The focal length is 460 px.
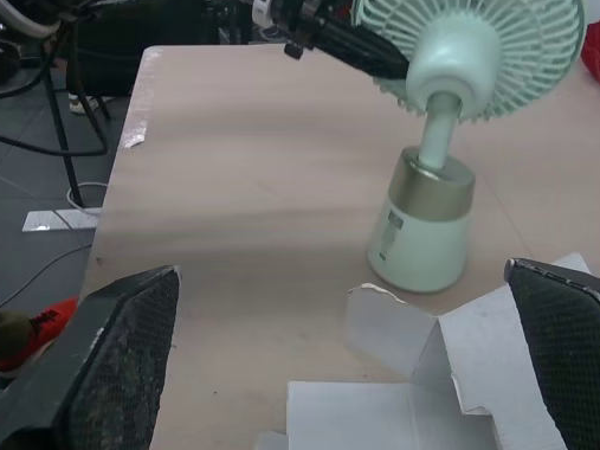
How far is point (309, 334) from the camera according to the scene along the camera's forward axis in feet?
1.09

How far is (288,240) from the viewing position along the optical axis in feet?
1.30

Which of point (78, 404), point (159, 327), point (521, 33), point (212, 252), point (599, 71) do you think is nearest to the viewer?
point (78, 404)

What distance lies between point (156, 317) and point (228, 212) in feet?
1.11

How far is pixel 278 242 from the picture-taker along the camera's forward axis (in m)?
0.40

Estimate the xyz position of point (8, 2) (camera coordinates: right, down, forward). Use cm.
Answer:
(-17.9, -13.7, 28.6)

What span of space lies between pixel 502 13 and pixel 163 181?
0.32 metres

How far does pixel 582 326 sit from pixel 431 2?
0.858 ft

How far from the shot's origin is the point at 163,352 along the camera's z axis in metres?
0.09

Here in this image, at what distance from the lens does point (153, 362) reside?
82 mm

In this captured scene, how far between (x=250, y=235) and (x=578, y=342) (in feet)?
1.11

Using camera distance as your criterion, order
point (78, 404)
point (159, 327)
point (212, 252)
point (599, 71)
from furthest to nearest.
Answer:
point (599, 71), point (212, 252), point (159, 327), point (78, 404)

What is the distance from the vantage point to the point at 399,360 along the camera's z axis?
0.30 meters

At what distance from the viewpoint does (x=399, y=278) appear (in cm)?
36.0

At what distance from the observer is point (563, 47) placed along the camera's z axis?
28.0cm

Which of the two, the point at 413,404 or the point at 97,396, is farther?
the point at 413,404

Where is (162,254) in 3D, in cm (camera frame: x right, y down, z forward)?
(-11.3, 2.4, 38.0)

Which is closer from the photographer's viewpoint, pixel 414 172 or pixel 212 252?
pixel 414 172

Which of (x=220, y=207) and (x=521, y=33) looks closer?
(x=521, y=33)

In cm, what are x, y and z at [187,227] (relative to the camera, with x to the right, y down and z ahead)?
(-9.8, 0.3, 40.3)

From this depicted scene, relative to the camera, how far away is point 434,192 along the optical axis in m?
0.32

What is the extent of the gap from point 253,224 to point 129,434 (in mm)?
342

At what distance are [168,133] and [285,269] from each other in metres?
0.23
